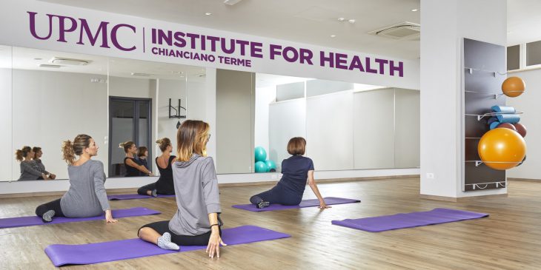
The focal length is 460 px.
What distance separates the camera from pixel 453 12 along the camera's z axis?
247 inches

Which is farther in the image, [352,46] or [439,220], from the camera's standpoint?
[352,46]

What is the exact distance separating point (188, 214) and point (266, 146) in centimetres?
658

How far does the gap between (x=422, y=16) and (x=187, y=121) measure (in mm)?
4984

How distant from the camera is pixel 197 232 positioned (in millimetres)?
3053

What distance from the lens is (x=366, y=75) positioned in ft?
34.4

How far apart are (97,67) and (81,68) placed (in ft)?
0.77

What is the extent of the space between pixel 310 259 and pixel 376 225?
1.37m

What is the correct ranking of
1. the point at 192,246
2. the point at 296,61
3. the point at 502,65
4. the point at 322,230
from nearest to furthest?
the point at 192,246 < the point at 322,230 < the point at 502,65 < the point at 296,61

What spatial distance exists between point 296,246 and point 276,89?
6.45 metres

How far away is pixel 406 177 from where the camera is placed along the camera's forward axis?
36.9ft

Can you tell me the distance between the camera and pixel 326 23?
808 cm

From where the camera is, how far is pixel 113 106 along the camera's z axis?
7422 mm

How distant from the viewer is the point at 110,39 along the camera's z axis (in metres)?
7.23

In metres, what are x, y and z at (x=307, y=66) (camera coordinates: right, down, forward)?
(0.77, -1.45, 9.57)

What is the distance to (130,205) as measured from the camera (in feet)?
18.7

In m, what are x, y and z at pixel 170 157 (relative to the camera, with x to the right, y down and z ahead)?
(-1.42, 0.32, 6.52)

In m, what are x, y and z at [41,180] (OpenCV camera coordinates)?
(-3.41, 0.67, 6.80)

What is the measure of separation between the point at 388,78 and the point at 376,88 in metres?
0.49

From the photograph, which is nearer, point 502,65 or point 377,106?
point 502,65

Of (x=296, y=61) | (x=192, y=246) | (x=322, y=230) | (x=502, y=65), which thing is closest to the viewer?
(x=192, y=246)

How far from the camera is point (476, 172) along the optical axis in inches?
250

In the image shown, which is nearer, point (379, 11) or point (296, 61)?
point (379, 11)
